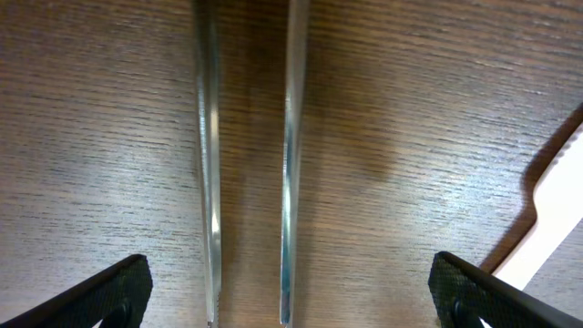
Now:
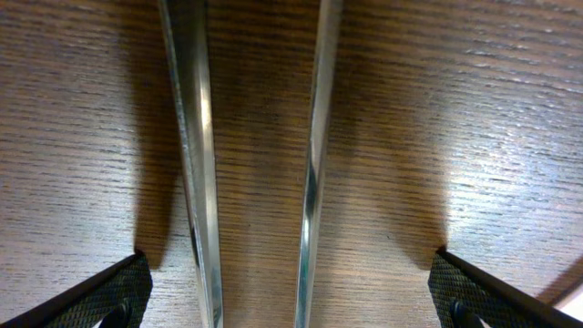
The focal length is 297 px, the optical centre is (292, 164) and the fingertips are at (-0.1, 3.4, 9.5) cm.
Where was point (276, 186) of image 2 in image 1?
[267, 142]
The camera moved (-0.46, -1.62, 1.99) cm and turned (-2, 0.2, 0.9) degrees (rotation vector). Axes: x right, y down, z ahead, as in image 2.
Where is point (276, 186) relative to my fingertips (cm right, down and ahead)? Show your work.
Same point in image 1: (267, 142)
Lens distortion: small
Corrected for the turn = (267, 142) rotated by (2, -0.2, -0.9) degrees = (265, 132)
Disparity in y = 132 - 186 = -54 px
Pixels from centre = 132 - 164 = -32 px
Depth = (focal length * move down - pixels from centre * move ahead) / disparity = (297 * (-1.62) - (-32) * 1.99) / (-54) = (-481.14 - (-63.68)) / (-54) = -417.46 / (-54) = 7.7 cm
Right of the camera = (x - centre x) * depth / focal length = (276 - 292) * 7.7 / 297 = -0.4 cm
Down from the camera = (y - centre y) * depth / focal length = (186 - 164) * 7.7 / 297 = 0.6 cm
Offset = (right, down, depth) - fingertips = (-0.4, 0.6, 7.7) - (-0.1, 3.4, 9.5) = (-0.3, -2.8, -1.8) cm
Between the fingers? no
